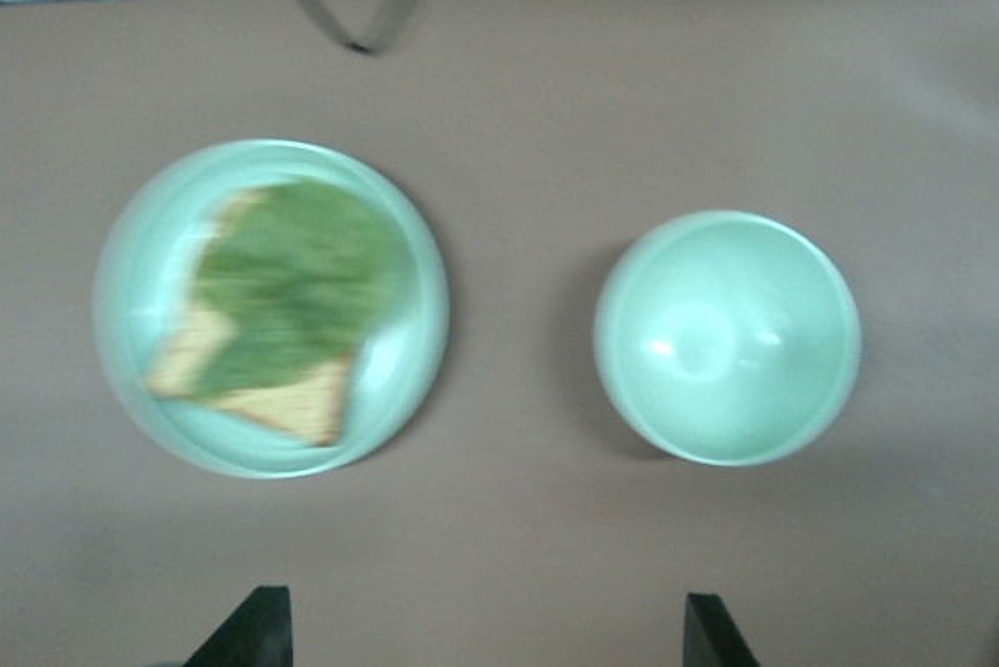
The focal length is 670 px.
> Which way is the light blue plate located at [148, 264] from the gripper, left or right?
left
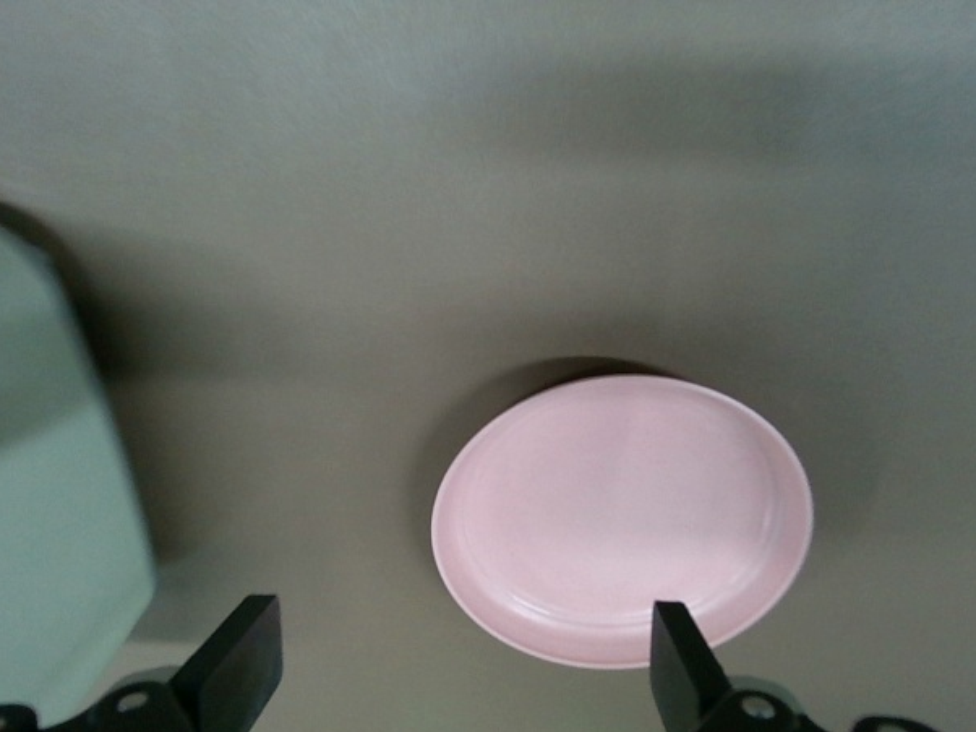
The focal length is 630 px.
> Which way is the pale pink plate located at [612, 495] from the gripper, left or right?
right
